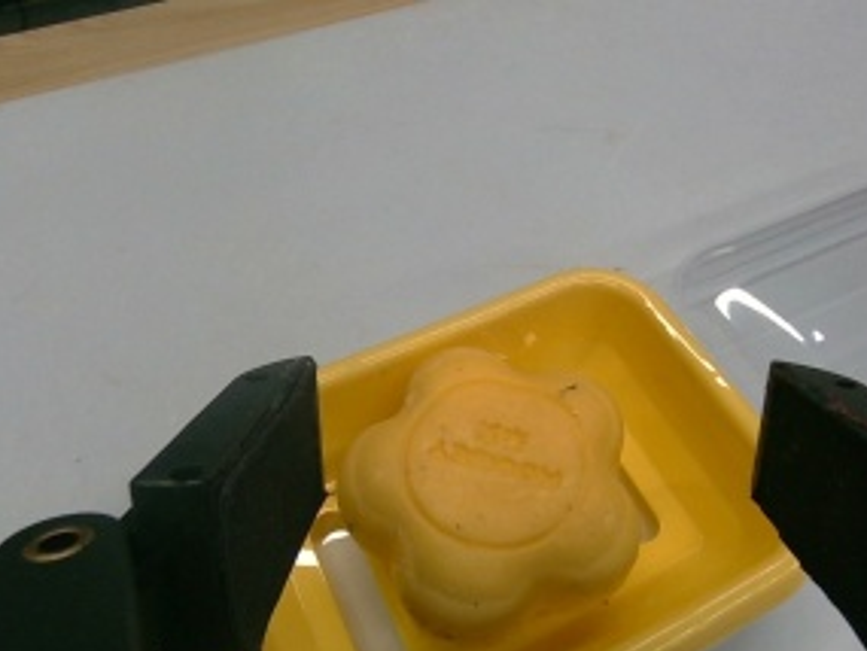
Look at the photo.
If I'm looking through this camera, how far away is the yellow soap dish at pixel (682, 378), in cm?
16.5 cm
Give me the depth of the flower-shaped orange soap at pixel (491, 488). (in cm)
13.1 cm
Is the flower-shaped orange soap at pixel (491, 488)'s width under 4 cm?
no
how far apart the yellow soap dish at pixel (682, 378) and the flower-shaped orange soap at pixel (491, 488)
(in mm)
63 mm
